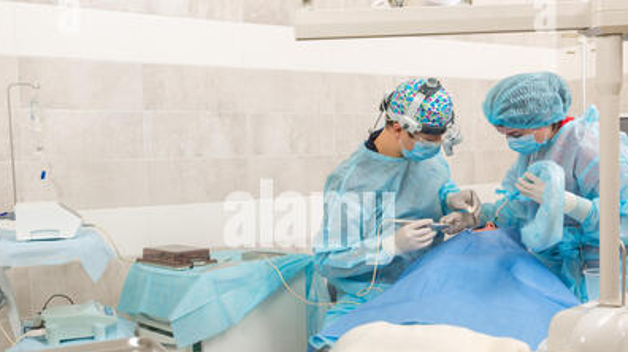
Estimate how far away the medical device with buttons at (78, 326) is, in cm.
186.6
